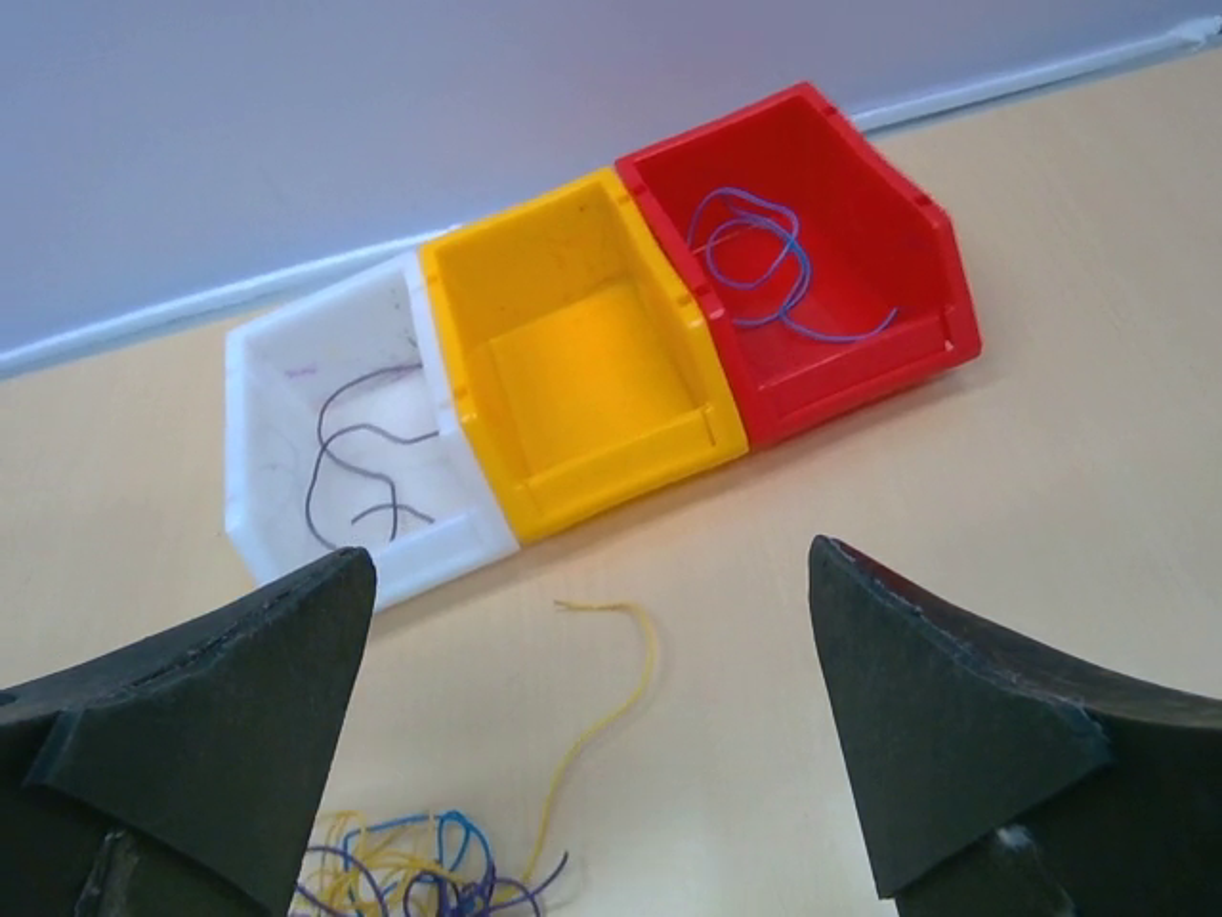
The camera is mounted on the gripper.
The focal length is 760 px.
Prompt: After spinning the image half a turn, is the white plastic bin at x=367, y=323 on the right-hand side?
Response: yes

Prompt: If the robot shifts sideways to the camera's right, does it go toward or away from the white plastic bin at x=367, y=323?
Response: away from

